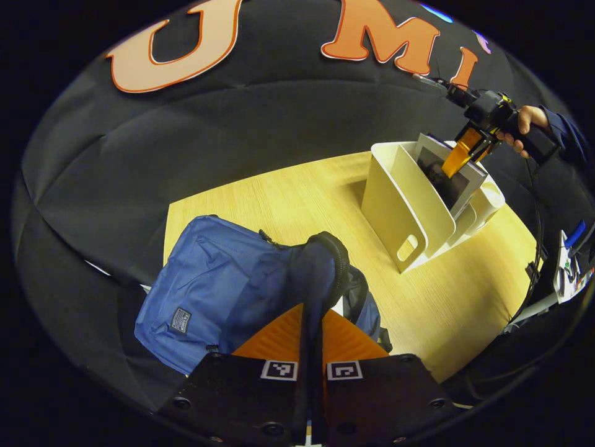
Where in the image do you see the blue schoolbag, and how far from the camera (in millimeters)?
(207, 291), 294 millimeters

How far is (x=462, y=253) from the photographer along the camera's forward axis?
0.398 meters

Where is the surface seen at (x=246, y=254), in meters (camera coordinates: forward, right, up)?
(0.344, -0.092, -0.064)

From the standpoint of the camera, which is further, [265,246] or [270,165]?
[270,165]

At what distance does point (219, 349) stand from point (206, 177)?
1.635 ft

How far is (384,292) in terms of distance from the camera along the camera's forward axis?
36.4cm

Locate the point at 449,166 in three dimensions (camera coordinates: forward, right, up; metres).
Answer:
(0.288, 0.292, 0.127)

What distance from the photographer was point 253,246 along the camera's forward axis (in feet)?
1.166

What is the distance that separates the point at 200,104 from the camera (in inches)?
12.89

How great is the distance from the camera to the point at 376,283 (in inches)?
14.97

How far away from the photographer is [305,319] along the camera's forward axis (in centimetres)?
12.1

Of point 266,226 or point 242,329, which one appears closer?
point 242,329

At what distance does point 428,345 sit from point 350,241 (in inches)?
13.49

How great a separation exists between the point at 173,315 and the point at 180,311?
0.052ft

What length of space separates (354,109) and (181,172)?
20.78 inches

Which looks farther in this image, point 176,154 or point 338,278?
point 176,154

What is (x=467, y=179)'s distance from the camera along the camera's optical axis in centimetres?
26.7

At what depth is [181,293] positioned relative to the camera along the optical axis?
281 millimetres

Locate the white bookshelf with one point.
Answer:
[406, 205]

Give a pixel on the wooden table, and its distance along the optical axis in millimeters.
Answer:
(294, 198), 554 millimeters
